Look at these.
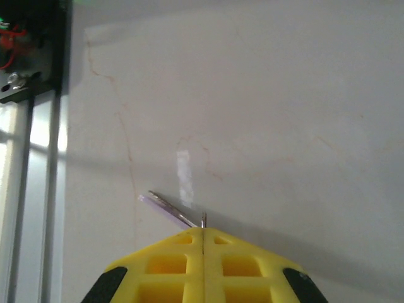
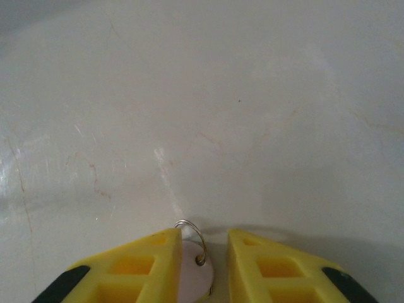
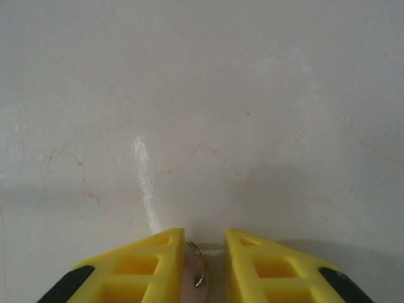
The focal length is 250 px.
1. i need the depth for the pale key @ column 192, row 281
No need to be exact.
It's about 9 cm away.
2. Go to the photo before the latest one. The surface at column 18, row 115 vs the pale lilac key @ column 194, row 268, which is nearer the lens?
The pale lilac key @ column 194, row 268 is nearer the lens.
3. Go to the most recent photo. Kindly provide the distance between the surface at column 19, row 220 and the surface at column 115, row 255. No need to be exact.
~8 cm
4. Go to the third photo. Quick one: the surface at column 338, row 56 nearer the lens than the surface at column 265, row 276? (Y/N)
N
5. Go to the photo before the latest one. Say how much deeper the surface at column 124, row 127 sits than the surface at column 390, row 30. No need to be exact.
Something like 3 cm.
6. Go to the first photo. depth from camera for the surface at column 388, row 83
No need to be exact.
Approximately 12 cm.
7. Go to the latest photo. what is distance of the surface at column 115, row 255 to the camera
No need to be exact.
Looks like 7 cm.
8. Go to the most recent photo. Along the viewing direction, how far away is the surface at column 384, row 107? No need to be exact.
It's roughly 9 cm from the lens.
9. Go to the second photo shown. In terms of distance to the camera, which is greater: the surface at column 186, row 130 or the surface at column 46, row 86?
Looks like the surface at column 46, row 86.
